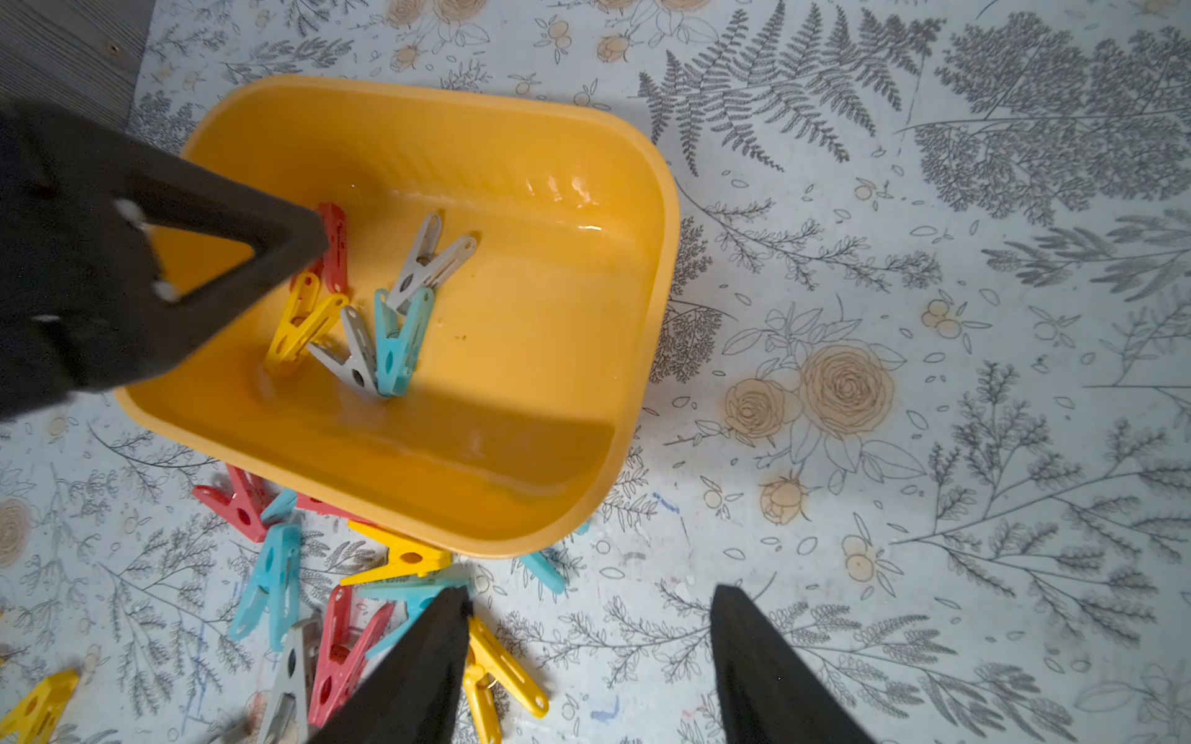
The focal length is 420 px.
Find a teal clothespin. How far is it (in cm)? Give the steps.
Location: (270, 587)
Edge pixels: (249, 576), (298, 595)
Span in the image = √((298 − 249)² + (595 − 576)²) = 53 px
Actual span ≈ 2.6 cm
Depth = focal length × actual span ÷ span in the image = 420 × 2.6 ÷ 53 = 20.6 cm
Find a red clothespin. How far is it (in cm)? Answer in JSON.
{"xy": [341, 662], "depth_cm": 20.0}
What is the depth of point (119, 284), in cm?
12.6
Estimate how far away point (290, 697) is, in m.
0.205
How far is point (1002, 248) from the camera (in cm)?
19.1
